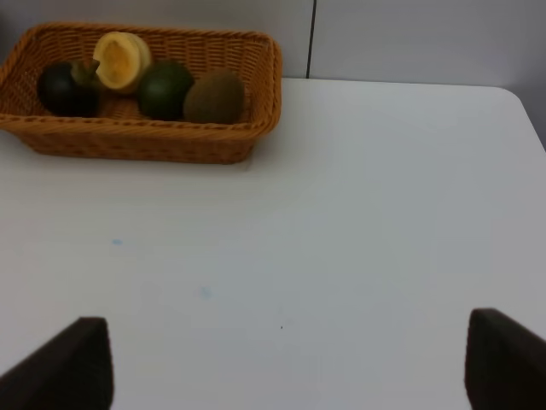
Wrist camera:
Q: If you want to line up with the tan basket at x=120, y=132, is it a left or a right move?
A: left
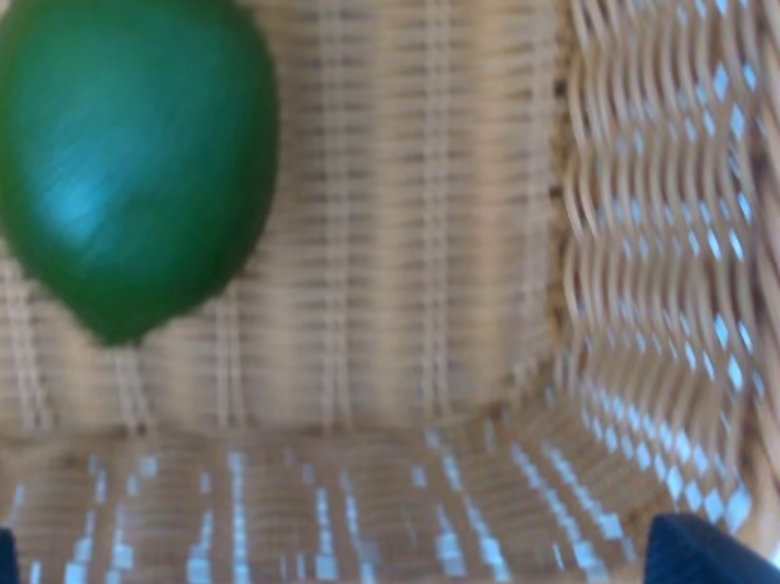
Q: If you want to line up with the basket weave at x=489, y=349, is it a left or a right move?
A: right
